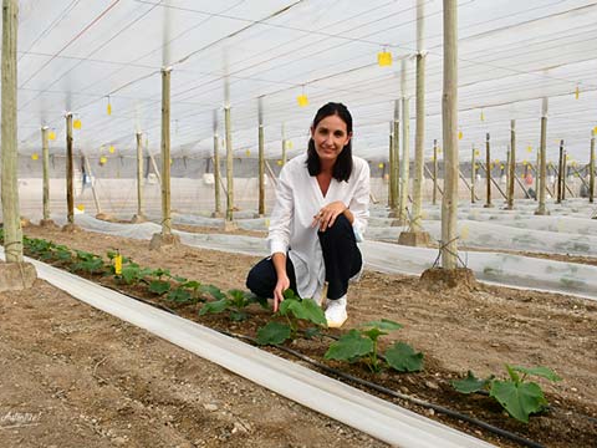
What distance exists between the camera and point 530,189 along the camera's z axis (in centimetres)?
2327

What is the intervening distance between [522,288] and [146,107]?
7430 mm

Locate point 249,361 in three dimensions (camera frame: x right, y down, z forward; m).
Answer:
(-0.19, 0.52, 1.83)

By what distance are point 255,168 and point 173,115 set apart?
8470 mm

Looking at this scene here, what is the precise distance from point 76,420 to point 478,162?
2394 centimetres

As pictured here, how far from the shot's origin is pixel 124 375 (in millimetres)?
1801

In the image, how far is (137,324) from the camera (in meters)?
2.41

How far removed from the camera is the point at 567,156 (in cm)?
2151

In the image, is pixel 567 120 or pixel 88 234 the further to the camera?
pixel 567 120

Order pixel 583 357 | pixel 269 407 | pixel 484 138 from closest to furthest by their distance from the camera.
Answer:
pixel 269 407 < pixel 583 357 < pixel 484 138

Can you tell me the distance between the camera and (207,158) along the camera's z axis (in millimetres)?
17398

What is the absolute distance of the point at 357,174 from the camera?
7.53 feet

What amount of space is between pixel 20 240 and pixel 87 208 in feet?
41.1

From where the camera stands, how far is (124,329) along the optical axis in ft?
7.82

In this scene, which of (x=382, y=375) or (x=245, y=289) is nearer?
(x=382, y=375)

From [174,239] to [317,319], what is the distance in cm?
491

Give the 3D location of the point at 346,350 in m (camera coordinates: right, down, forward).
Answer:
(0.16, 0.43, 1.68)

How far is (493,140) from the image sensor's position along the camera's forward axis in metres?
15.1

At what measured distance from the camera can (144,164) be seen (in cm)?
1676

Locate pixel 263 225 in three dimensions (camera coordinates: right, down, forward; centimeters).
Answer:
(-67, 3, 915)

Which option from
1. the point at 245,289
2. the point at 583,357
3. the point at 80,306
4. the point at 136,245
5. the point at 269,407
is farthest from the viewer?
the point at 136,245

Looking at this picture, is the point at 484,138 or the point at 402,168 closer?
the point at 402,168

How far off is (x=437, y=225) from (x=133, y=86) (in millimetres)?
4900
